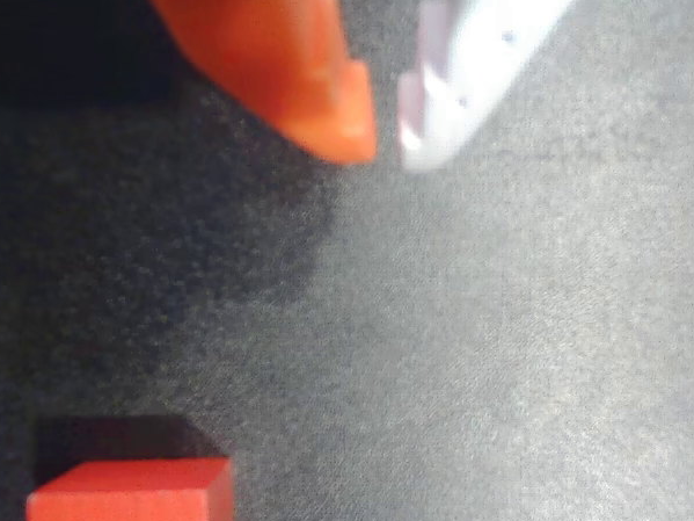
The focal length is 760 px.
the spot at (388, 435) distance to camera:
5 in
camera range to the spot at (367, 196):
5 in
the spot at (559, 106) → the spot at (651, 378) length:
2 in
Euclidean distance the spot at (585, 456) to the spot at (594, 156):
2 in
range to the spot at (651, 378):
5 in
